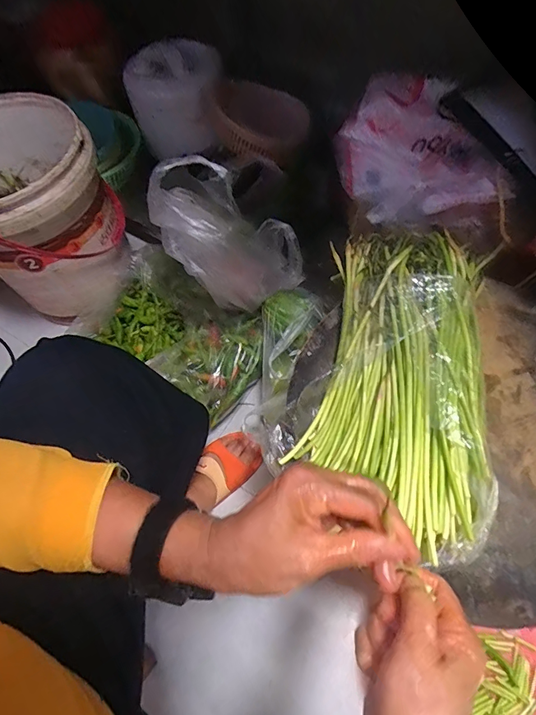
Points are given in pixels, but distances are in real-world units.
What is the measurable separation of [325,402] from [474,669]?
291 millimetres

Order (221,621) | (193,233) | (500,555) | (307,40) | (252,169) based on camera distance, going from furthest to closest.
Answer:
(307,40) > (252,169) > (221,621) > (193,233) > (500,555)

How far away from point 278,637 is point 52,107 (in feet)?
3.347

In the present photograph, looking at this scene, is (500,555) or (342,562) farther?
(500,555)

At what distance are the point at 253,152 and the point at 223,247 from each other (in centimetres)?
29.0

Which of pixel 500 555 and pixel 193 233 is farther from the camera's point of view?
pixel 193 233

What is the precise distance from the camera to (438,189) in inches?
22.84

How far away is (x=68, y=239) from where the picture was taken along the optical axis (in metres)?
0.746

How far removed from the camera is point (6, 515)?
27.9 centimetres

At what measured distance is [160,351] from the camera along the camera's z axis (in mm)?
783

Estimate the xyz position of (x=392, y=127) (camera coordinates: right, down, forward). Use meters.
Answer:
(0.184, -0.340, 0.600)

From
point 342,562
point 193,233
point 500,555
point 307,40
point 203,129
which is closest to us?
point 342,562

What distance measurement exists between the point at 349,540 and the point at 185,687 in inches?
23.71

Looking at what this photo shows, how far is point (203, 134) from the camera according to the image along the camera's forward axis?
1.024 m

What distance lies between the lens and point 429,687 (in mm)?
244

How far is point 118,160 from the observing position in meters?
0.957

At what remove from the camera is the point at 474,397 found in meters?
0.464

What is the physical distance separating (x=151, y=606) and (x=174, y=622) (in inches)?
1.95

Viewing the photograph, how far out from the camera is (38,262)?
30.24 inches

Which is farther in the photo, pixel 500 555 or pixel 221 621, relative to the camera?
pixel 221 621

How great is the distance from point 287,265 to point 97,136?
1.675ft

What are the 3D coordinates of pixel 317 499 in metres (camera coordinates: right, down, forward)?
(0.032, 0.092, 0.261)

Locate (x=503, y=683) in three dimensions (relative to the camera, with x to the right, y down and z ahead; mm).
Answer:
(358, 494, 614)
